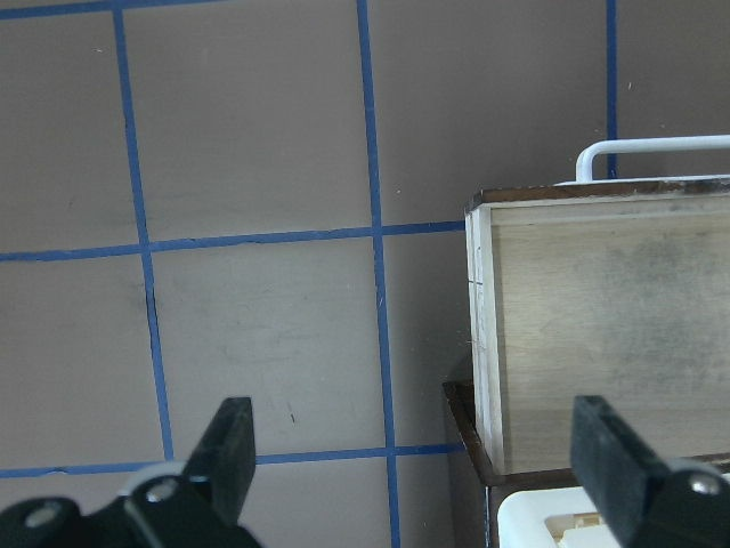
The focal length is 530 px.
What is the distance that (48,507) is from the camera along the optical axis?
3.67 inches

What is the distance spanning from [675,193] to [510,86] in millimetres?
219

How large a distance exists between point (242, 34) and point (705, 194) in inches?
16.96

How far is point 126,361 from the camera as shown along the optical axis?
0.56m

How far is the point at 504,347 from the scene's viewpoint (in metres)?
0.43

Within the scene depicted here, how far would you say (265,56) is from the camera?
1.723 feet

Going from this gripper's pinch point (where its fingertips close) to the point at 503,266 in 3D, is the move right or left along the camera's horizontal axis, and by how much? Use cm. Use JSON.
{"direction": "right", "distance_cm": 9.4}

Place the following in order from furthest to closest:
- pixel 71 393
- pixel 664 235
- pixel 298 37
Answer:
pixel 71 393, pixel 298 37, pixel 664 235

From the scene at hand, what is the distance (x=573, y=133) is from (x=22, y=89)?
55.2 centimetres

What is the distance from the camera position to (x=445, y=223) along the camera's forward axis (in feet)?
1.78

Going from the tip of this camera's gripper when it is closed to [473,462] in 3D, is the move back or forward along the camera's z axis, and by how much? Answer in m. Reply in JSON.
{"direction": "forward", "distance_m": 0.240}

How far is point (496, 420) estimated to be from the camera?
424mm

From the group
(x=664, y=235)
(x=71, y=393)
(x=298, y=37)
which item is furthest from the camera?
(x=71, y=393)

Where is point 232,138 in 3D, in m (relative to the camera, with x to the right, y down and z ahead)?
(-0.142, -0.134, 0.534)

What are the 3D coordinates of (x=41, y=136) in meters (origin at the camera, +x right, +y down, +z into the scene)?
(-0.334, -0.137, 0.534)

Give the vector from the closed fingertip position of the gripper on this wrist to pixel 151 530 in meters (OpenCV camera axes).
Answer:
(-0.048, 0.003, -0.073)

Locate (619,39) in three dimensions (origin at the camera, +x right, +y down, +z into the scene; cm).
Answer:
(24.1, -22.9, 52.2)

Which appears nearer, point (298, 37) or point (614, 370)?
point (614, 370)

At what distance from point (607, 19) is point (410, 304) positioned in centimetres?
34.0

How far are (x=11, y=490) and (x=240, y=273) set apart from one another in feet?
1.15

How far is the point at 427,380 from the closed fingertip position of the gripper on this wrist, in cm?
41.3

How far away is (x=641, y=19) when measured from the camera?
52.0 centimetres

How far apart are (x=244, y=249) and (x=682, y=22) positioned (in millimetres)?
489

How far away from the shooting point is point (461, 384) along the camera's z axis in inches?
21.73

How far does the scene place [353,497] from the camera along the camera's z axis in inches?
22.77

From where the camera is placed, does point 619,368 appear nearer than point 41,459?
Yes

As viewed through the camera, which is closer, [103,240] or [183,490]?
[183,490]
